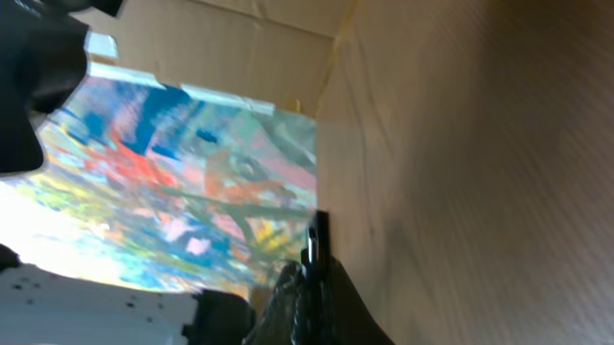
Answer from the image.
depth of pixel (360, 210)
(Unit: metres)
0.38 m
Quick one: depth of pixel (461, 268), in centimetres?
19 cm
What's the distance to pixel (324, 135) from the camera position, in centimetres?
65 cm
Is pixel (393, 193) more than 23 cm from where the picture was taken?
Yes
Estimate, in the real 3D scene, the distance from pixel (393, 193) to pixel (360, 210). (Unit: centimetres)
8 cm
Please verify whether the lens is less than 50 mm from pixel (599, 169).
No
